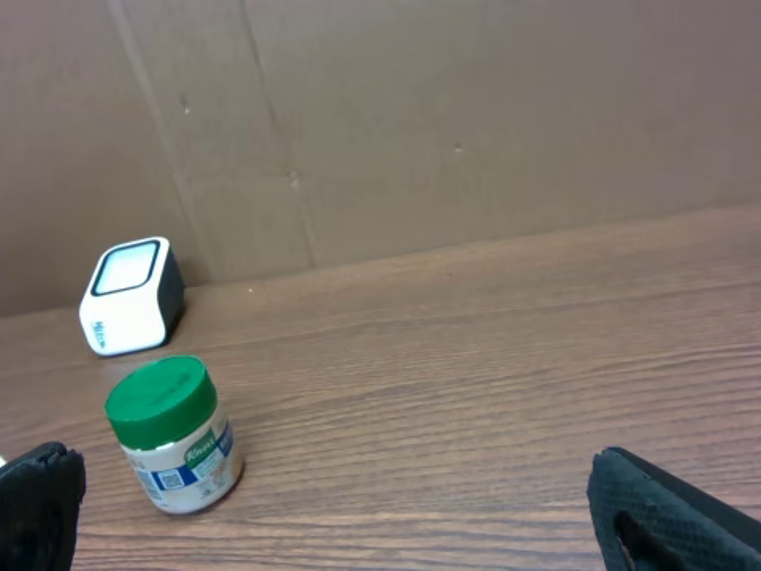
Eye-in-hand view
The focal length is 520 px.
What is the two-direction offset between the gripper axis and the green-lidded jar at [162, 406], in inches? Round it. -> 4 in left, 5 in down
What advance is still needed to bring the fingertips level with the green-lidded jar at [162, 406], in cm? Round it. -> 17 cm
